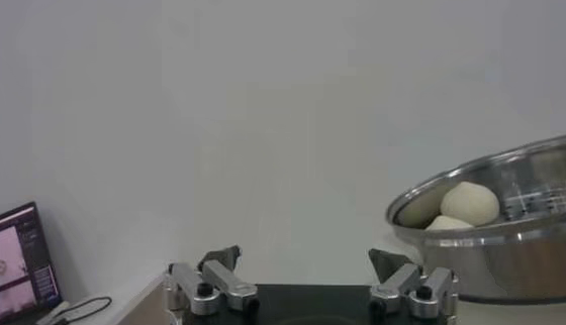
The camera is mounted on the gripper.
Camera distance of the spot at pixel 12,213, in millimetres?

Roughly 789 mm.

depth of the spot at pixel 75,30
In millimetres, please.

Roughly 786 mm.

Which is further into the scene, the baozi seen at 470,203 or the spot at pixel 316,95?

The spot at pixel 316,95.

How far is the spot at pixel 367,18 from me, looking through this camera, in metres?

Roughly 0.715 m.

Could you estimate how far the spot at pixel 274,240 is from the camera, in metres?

Roughly 0.750 m.

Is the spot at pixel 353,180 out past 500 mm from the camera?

Yes.

